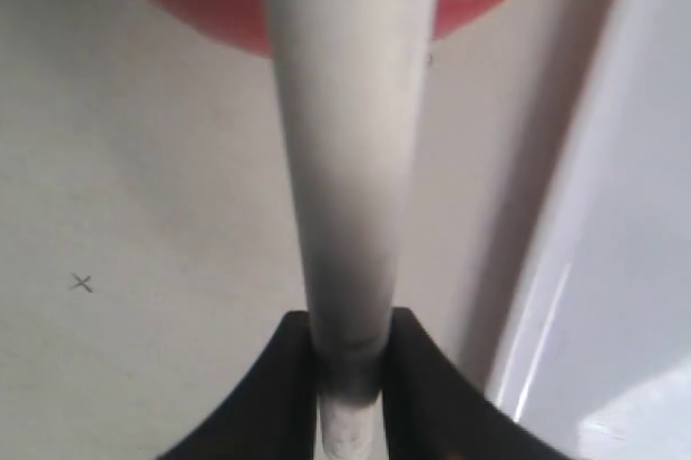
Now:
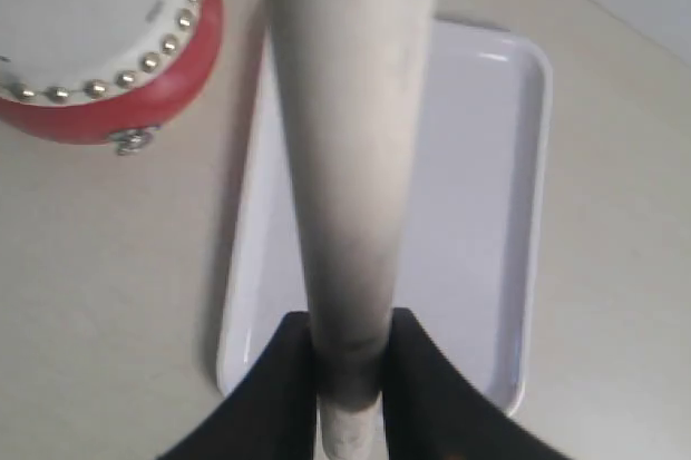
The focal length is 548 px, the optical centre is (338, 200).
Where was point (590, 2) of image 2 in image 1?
out of view
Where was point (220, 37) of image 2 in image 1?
out of view
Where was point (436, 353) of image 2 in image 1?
on the gripper
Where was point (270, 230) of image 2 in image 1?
[585, 217]
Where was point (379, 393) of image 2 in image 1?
on the gripper
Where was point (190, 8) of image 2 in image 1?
out of view
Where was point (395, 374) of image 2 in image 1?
on the gripper
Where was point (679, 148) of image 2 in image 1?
out of view
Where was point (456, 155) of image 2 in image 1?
out of view
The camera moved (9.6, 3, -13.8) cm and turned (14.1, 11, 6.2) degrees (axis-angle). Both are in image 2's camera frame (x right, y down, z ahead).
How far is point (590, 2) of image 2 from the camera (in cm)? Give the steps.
In image 1: out of view, so can't triangulate
Depth by eye ≈ 39.9 cm
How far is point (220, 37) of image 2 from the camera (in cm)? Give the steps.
In image 1: out of view, so can't triangulate
Depth by eye ≈ 29.8 cm
